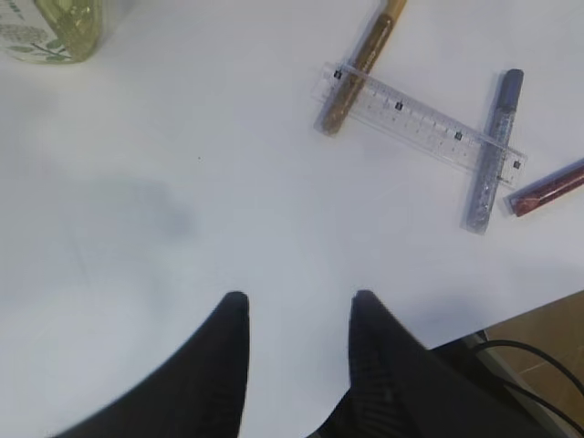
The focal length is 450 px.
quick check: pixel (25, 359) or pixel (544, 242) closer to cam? pixel (25, 359)
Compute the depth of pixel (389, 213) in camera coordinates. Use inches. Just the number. 13.1
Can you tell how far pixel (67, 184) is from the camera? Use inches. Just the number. 11.8
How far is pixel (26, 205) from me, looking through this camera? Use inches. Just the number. 11.6
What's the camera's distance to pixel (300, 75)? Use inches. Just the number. 13.0
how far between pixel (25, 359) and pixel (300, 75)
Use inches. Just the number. 10.4
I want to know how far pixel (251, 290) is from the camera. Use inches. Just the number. 12.3
